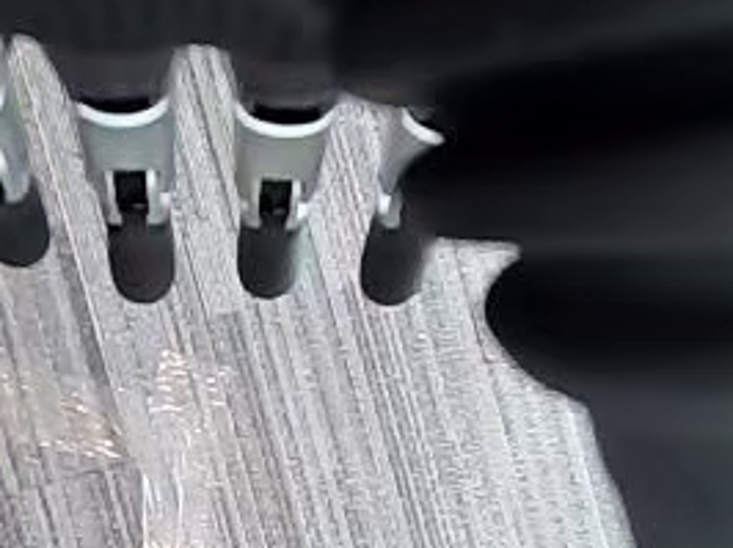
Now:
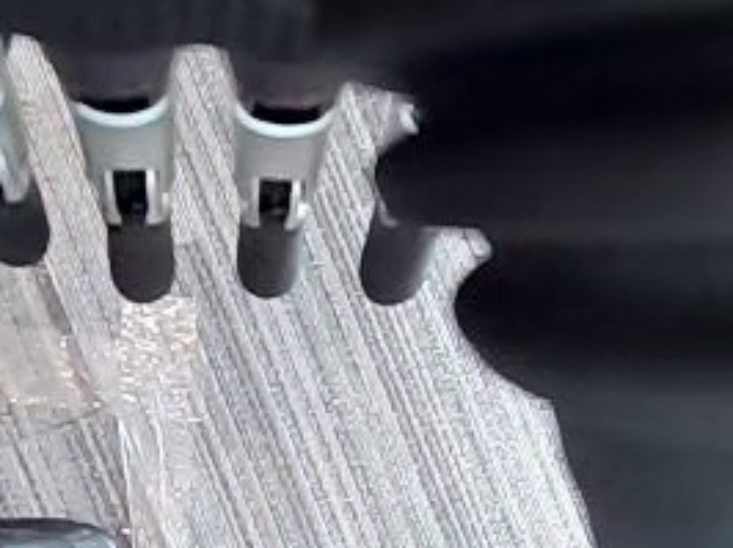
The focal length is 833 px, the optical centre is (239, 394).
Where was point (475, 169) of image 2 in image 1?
on the gripper
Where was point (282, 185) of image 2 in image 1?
on the gripper
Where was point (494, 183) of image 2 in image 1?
on the gripper
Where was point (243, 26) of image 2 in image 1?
on the gripper
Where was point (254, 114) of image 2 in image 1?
on the gripper
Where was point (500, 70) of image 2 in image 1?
on the gripper
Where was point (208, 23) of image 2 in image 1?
on the gripper
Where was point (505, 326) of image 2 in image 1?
on the gripper
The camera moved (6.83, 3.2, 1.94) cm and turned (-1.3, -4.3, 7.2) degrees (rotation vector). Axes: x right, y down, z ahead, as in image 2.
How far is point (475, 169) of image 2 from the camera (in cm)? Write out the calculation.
Match in image 1: it moves with the camera, so can't triangulate
Depth: about 6.4 cm
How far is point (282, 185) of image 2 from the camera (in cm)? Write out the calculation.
Match in image 1: it moves with the camera, so can't triangulate
Depth: about 16.2 cm
